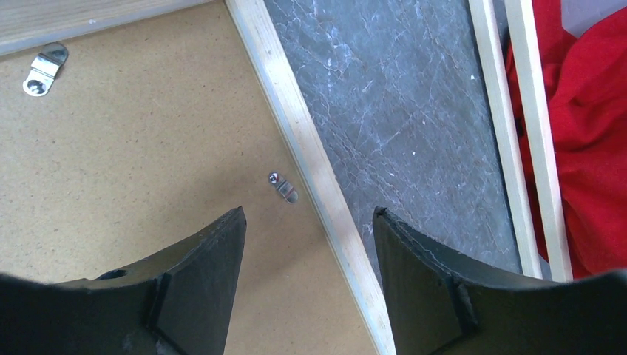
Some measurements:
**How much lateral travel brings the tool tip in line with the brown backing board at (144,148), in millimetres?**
Best guess: 75 millimetres left.

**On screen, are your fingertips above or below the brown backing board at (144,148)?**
The fingertips appear below the brown backing board at (144,148) in the frame.

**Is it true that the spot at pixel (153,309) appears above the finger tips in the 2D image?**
No.

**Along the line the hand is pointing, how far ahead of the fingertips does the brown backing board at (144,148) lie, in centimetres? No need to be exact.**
Roughly 2 centimetres.

